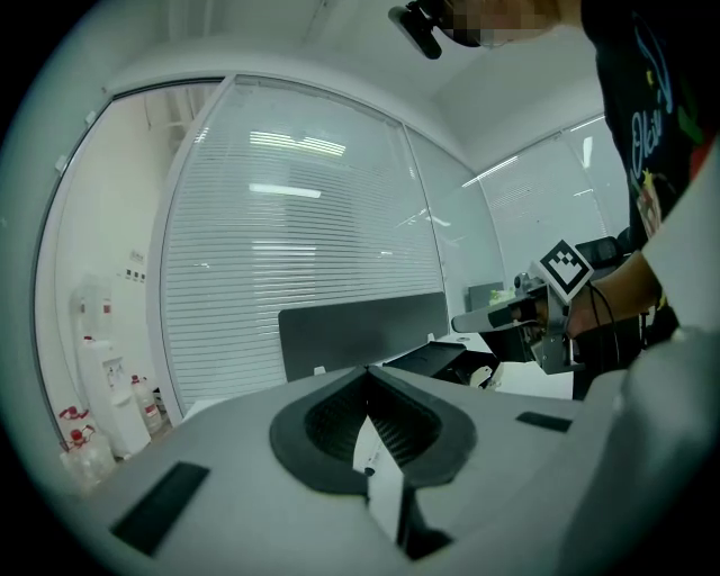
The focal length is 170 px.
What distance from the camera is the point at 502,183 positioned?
1477 millimetres

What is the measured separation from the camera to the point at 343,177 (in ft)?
2.323

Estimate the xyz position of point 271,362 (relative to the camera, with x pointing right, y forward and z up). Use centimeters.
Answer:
(-28.6, 46.6, -24.6)

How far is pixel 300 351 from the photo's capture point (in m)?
0.487

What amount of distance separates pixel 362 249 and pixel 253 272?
1.383 feet

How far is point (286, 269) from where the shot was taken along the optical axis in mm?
535

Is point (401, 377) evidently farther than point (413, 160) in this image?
No

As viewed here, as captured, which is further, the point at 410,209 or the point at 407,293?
the point at 410,209

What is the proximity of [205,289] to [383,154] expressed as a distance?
1106 millimetres

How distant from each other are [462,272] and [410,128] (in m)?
1.277

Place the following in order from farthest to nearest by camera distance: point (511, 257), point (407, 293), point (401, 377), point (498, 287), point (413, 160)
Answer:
point (511, 257) > point (498, 287) > point (413, 160) > point (407, 293) > point (401, 377)

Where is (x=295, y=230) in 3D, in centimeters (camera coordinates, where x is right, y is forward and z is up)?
(-24.3, 56.8, 19.5)

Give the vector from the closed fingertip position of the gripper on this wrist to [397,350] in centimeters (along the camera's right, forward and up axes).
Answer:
(13.5, 55.9, -22.1)

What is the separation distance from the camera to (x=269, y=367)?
0.460 metres

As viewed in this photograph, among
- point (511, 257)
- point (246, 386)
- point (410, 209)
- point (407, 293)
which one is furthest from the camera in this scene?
point (511, 257)

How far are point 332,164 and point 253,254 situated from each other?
546 mm

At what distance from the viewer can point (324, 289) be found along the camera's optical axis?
1.943ft

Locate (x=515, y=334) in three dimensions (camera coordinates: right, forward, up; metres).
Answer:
(0.190, 0.165, -0.063)

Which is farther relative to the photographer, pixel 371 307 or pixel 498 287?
pixel 498 287

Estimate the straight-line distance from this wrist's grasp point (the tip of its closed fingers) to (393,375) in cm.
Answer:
1.9

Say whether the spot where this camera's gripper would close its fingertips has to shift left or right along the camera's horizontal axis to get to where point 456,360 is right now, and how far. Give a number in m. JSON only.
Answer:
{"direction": "right", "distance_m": 0.256}

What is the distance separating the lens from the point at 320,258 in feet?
1.970

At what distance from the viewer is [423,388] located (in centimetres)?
7.2

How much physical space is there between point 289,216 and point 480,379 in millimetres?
762

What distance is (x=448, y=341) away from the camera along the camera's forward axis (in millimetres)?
770

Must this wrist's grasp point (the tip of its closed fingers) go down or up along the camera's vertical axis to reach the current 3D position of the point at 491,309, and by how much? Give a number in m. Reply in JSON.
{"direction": "up", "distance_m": 0.022}

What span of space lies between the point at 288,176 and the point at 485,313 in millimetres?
761
